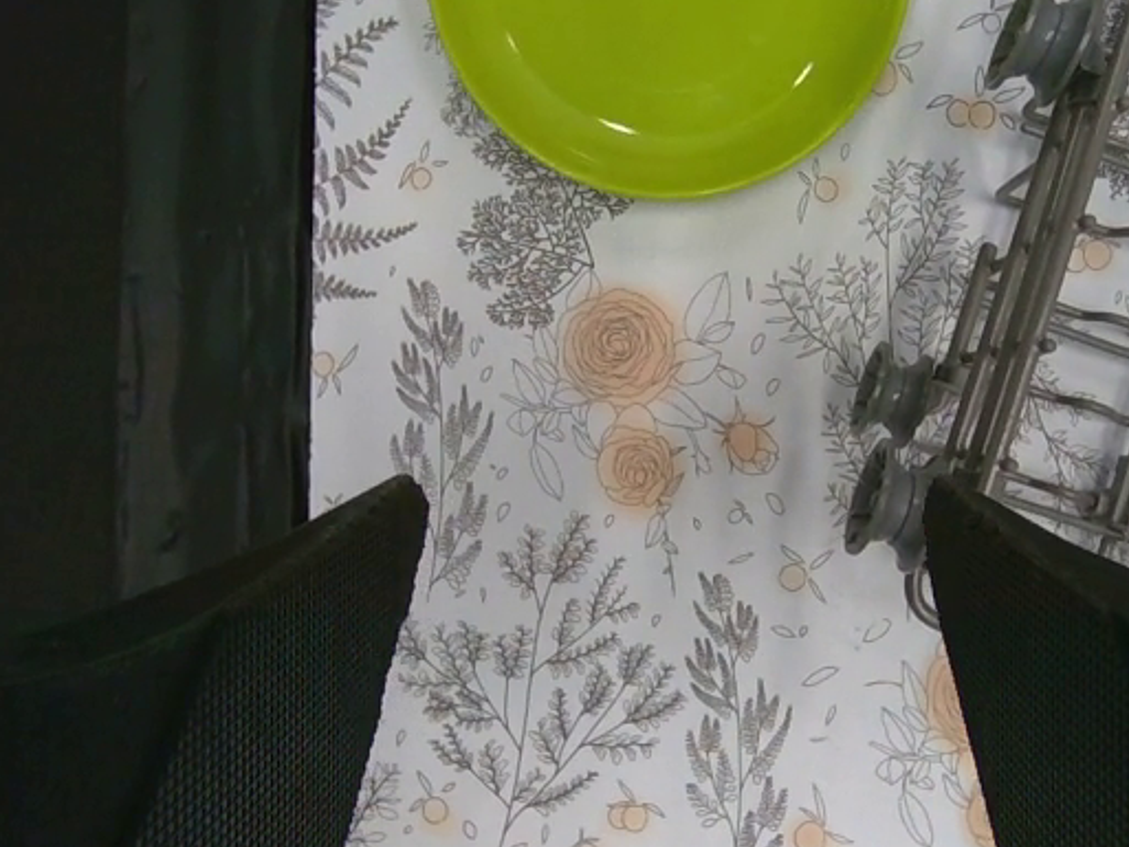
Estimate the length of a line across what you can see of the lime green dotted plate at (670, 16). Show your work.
Real size: about 14.7 cm
Edge pixels: (439, 23), (901, 23)
Size in the image = 901 - 439 = 462 px
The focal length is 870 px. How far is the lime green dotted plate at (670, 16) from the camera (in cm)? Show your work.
Depth = focal length * real size / size in the image = 870 * 14.7 / 462 = 27.7 cm
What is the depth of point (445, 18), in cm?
27.4
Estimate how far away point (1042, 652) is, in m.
0.099
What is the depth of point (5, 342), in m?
0.306
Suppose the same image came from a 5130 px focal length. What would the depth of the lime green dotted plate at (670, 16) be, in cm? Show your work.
Depth = focal length * real size / size in the image = 5130 * 14.7 / 462 = 163.2 cm
